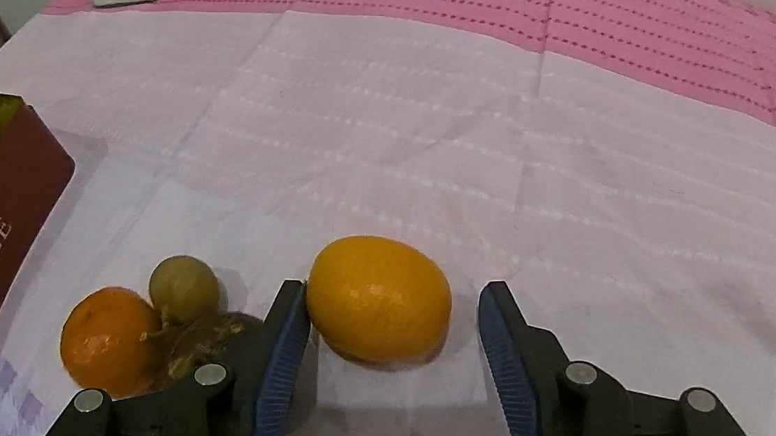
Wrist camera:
[request] If the yellow-orange citrus is to end up where the small green-brown fruit at [184, 288] is now, must it go left or right in the camera view?
[reply] Left.
[request] Imagine looking back at the camera from the far side of the scene. Would the yellow-orange citrus be on your left or right compared to the small green-brown fruit at [184, 288]?
[reply] Left.
